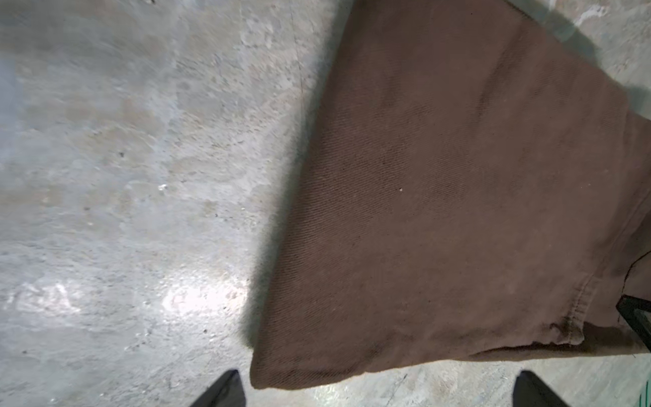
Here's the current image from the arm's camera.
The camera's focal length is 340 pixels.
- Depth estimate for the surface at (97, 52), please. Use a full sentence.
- From the viewpoint of this photo, the surface at (97, 52) is 14.1 centimetres away.
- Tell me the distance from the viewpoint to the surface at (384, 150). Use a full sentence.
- Measured from the camera, the surface at (384, 150) is 17.4 centimetres away.
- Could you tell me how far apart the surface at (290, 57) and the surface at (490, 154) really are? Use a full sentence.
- A string stretched from the surface at (290, 57) to the surface at (490, 154) would measure 13.2 centimetres.
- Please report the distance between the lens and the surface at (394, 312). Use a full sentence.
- The distance from the camera to the surface at (394, 312) is 22.0 centimetres.
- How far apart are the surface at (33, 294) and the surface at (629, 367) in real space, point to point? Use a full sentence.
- Measured in 3D, the distance from the surface at (33, 294) to the surface at (629, 367) is 75.6 centimetres.
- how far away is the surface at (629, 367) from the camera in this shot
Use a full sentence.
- From the viewpoint of this photo, the surface at (629, 367) is 50.6 centimetres away.
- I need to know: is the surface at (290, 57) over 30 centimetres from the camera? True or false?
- False
